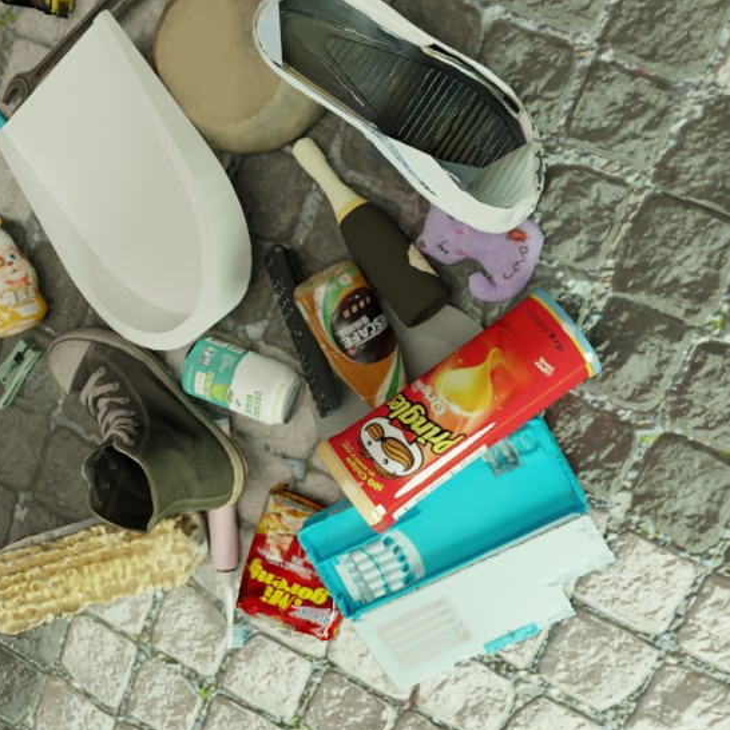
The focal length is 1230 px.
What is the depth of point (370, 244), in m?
0.992
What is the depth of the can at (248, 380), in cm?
107.9
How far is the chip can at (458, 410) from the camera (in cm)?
95.8
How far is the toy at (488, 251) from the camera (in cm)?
98.7
